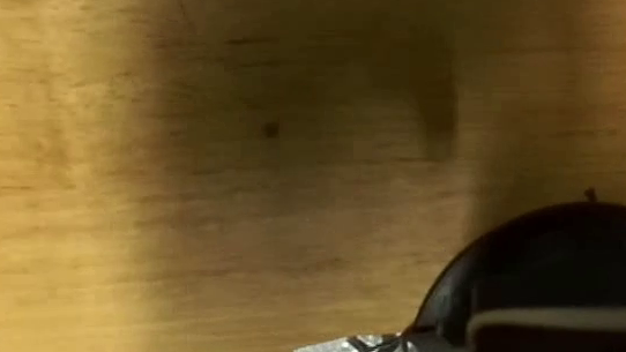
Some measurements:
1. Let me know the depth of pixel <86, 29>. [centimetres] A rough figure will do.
23 centimeters
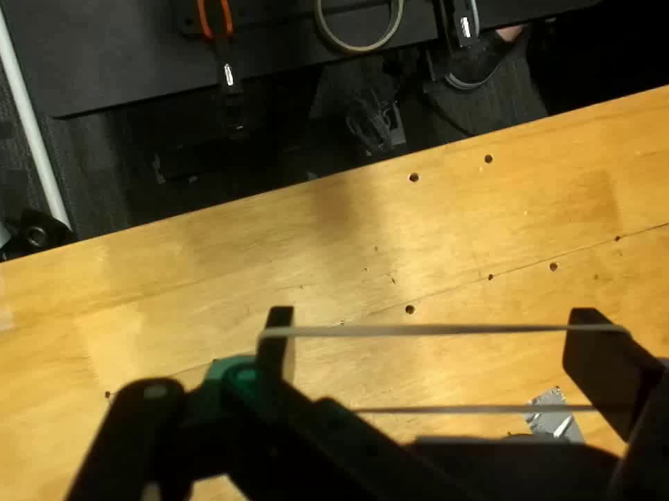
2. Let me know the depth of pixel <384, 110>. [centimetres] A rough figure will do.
120 centimeters
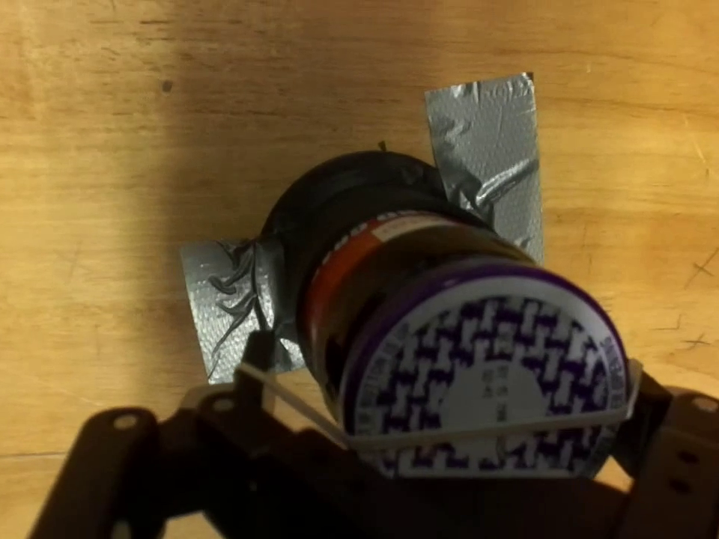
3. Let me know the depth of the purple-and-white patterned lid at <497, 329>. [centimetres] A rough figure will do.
13 centimeters
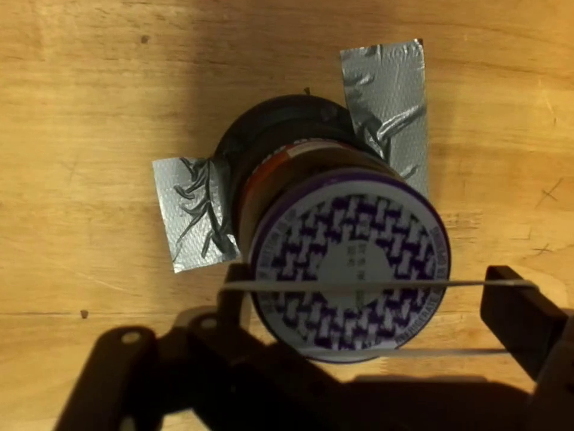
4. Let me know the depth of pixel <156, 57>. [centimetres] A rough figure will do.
24 centimeters
